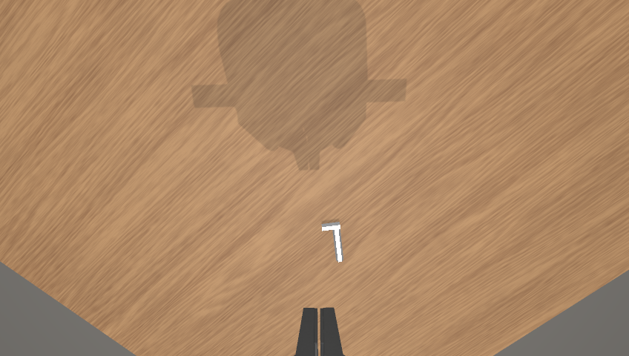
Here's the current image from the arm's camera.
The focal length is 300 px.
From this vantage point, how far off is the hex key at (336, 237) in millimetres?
229

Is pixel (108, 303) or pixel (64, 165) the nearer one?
pixel (64, 165)

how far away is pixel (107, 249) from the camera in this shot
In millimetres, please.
234

